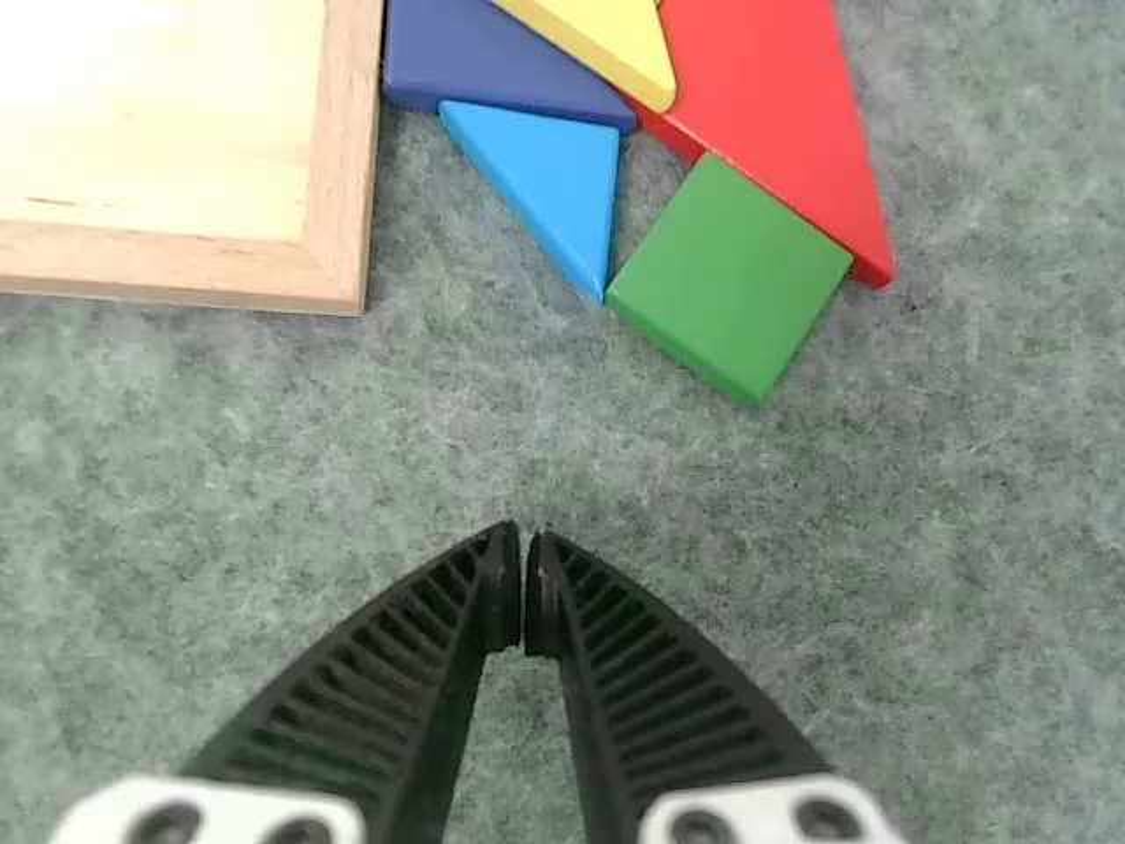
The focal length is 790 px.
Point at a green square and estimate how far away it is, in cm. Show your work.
Location: (730, 278)
Edges: (652, 226), (806, 336)
Apparent span = √((806 − 652)² + (336 − 226)²) = 189 px
Real span ≈ 3.5 cm
Distance = focal length × real span ÷ apparent span = 790 × 3.5 ÷ 189 = 14.6 cm
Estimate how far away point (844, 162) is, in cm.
15.3
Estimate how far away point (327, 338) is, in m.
0.141
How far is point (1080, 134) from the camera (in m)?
0.172
